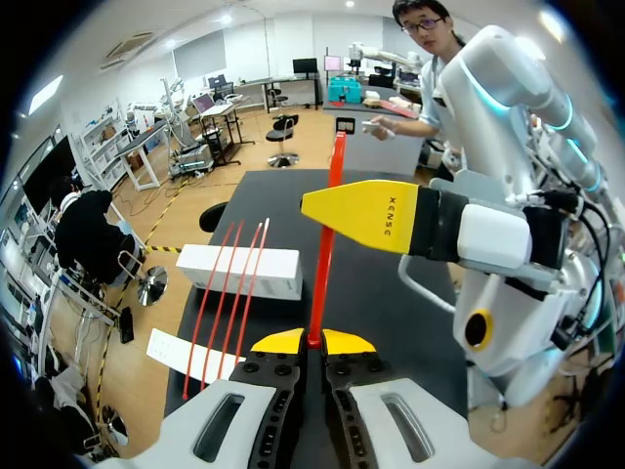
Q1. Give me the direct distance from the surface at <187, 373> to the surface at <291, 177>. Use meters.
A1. 0.71 metres.

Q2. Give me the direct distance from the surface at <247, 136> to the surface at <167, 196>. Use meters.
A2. 1.69 metres.

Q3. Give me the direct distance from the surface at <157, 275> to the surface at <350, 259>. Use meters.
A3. 1.67 metres.

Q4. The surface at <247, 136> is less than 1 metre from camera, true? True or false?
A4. False.

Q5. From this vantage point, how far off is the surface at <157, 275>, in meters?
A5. 1.35 metres.

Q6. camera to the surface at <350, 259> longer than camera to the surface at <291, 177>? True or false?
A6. False.

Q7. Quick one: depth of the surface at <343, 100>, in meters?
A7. 1.50 metres.

